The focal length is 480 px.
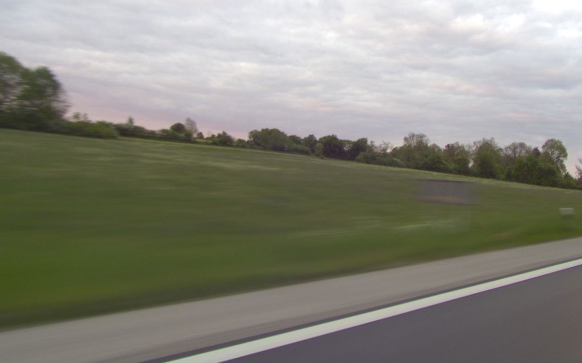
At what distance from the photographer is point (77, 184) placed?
25684 millimetres

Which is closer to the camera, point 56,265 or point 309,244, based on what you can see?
point 56,265

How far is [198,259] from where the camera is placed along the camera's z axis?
8286 millimetres

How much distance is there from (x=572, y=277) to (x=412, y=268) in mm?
2715

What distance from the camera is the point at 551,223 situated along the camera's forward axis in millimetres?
17210

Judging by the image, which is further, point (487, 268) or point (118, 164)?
point (118, 164)

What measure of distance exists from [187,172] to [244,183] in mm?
8004

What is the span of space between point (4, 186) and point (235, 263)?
17.6 m

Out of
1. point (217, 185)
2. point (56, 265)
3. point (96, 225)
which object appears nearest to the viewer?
point (56, 265)

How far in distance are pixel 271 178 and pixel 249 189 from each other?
29.3 feet

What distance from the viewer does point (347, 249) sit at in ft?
35.7

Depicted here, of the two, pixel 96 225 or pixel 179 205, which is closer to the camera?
pixel 96 225

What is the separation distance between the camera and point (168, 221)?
53.6 feet

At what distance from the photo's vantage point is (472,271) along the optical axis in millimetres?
8820

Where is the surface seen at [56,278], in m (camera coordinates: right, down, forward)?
(-3.40, 1.35, 7.10)

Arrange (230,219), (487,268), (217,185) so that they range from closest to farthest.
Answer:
1. (487,268)
2. (230,219)
3. (217,185)

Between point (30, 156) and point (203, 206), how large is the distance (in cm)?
2691

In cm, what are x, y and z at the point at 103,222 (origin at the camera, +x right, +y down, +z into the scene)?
(-612, 129, 1596)

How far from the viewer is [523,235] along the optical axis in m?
14.1

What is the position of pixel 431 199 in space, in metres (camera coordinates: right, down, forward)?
(4.79, 0.59, 16.14)

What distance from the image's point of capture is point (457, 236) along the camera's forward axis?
13.2 meters

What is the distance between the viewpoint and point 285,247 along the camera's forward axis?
1058cm

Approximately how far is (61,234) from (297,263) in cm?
766
